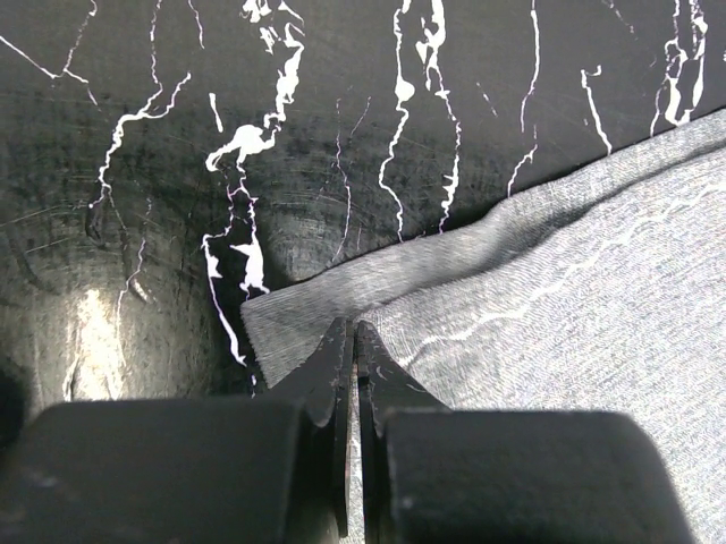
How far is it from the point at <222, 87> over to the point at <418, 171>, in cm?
roughly 7.0 centimeters
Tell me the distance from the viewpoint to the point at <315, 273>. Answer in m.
0.150 meters, roughly.
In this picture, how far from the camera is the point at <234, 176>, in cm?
It's about 13.8 centimeters away.
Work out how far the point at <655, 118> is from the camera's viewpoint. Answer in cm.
19.2 centimeters or so.
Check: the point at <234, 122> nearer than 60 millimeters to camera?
Nope
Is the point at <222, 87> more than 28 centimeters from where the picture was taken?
Nope
